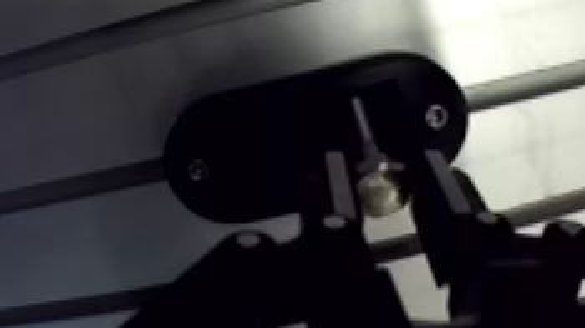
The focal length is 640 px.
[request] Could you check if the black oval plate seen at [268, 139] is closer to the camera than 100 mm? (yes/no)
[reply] no
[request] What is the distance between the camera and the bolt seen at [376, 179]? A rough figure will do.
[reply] ~175 mm
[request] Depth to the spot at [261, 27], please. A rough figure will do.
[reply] ~210 mm
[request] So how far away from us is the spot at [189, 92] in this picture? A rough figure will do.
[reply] ~217 mm
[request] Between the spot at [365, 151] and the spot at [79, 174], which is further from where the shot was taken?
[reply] the spot at [79, 174]
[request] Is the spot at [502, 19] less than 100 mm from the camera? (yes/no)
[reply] no
